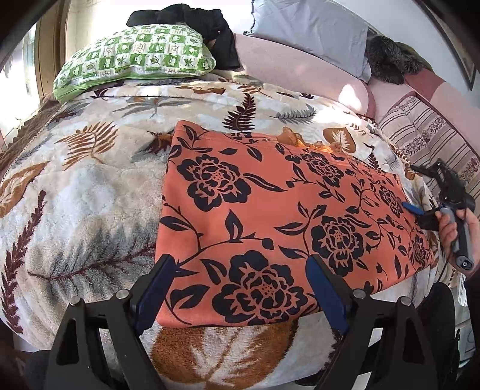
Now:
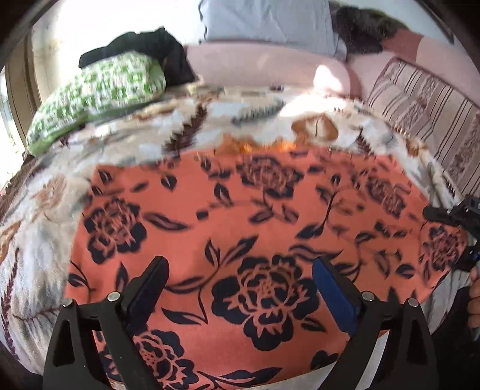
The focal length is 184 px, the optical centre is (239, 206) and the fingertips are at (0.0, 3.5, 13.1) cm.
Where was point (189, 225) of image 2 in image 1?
[282, 189]
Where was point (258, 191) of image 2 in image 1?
[320, 177]
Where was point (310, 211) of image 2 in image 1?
[350, 198]
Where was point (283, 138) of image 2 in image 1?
[322, 141]
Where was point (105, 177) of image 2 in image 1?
[191, 134]
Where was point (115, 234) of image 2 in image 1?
[217, 185]
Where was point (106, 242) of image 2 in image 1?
[207, 190]
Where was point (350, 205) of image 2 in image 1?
[371, 201]
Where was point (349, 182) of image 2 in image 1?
[370, 186]
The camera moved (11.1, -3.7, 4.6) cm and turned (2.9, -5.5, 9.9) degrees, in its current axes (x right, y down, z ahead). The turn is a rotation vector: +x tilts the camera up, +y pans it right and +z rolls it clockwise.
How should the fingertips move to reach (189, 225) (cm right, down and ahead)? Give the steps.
Match in image 1: (282, 189)
Lens distortion: small
Without the rotation = (282, 189) rotated by (-2.9, 5.5, -9.9) degrees = (298, 189)
Parallax in x = 298 − 189 = 109 px
Pixels from centre = 298 − 239 = 59 px
Depth = (focal length × move right − pixels from centre × move ahead) ÷ parallax = (184 × 11.1 − 59 × 4.6) ÷ 109 = (2042.4 − 271.4) ÷ 109 = 1771 ÷ 109 = 16.2 cm
Right of the camera = (x − centre x) × depth ÷ focal length = (189 − 239) × 16.2 ÷ 184 = -4.4 cm
Down from the camera = (y − centre y) × depth ÷ focal length = (225 − 206) × 16.2 ÷ 184 = 1.7 cm
Offset = (right, down, depth) − fingertips = (-4.4, 1.7, 16.2) − (0.0, 3.5, 13.1) = (-4.4, -1.8, 3.1) cm
Is that point where the fingertips would close? no
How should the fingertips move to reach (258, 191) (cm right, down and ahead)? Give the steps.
Match in image 1: (320, 177)
Lens distortion: too large to triangulate
Estimated depth ≈ 18.9 cm
Right of the camera = (x − centre x) × depth ÷ focal length = (258 − 239) × 18.9 ÷ 184 = 2.0 cm
Down from the camera = (y − centre y) × depth ÷ focal length = (191 − 206) × 18.9 ÷ 184 = -1.5 cm
Offset = (right, down, depth) − fingertips = (2.0, -1.5, 18.9) − (0.0, 3.5, 13.1) = (2.0, -5.0, 5.8) cm
Is that point where the fingertips would close? no
